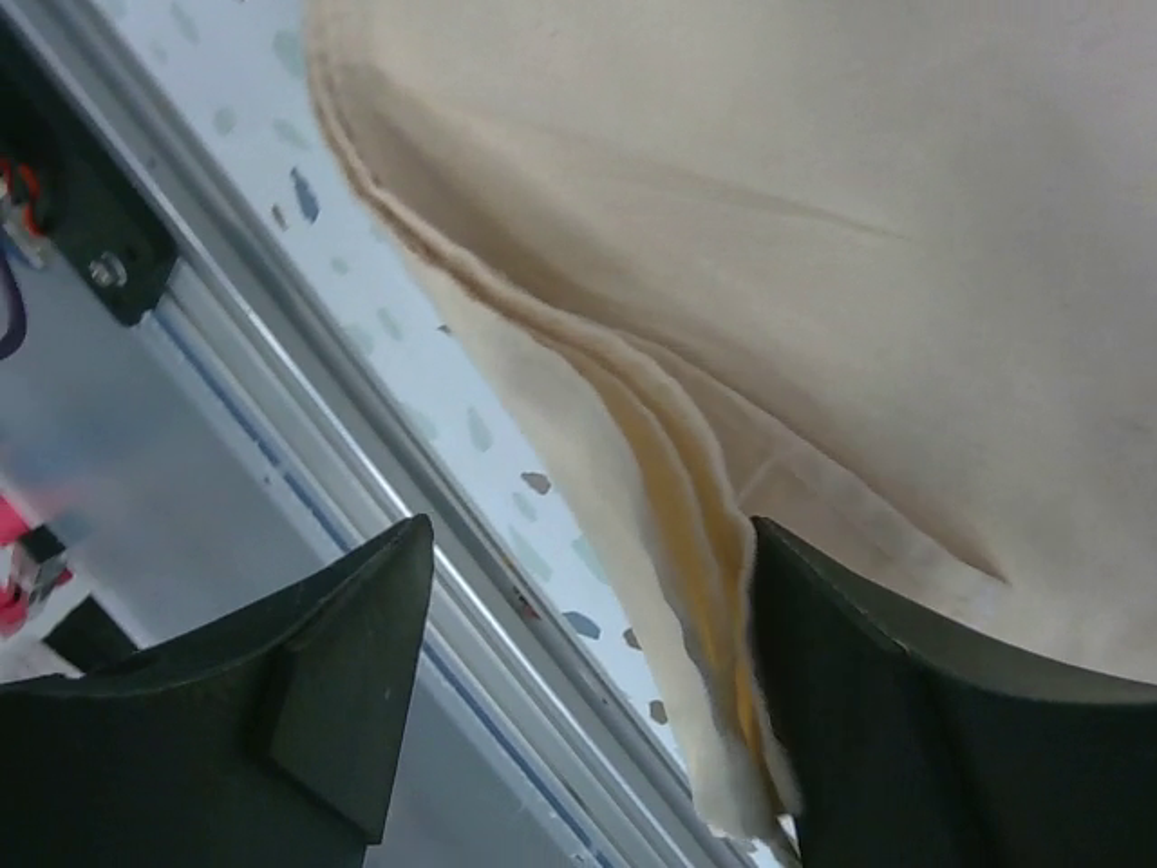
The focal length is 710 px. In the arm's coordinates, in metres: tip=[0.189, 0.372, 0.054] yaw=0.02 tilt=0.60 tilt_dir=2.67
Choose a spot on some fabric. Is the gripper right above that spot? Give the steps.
Fabric: pixel (798, 263)
Going straight down, the gripper lands at: (595, 520)
Gap right in the image ≈ 0.025 m
Gap up in the image ≈ 0.051 m
Image right, in the arm's axes = (cos(yaw), sin(yaw)) = (cos(0.02), sin(0.02)) = (1.000, 0.020)
Image up, in the arm's axes = (-sin(yaw), cos(yaw)) = (-0.020, 1.000)
Move = gap right × image right + gap up × image up = 0.025 × (1.000, 0.020) + 0.051 × (-0.020, 1.000) = (0.024, 0.051) m
New position = tip + move = (0.189, 0.372) + (0.024, 0.051) = (0.213, 0.423) m
Distance to move = √(0.024² + 0.051²) = 0.056 m
Lined up (within 0.02 m)? 0.056 ≥ 0.02, so no
